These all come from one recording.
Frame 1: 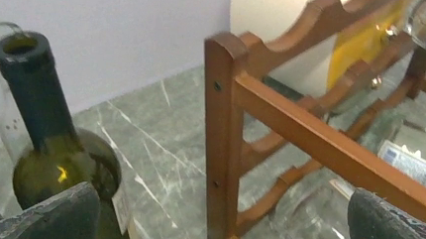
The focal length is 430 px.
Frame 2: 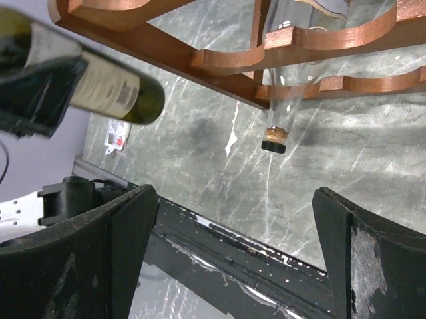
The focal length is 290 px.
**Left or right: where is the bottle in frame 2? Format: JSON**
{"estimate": "left"}

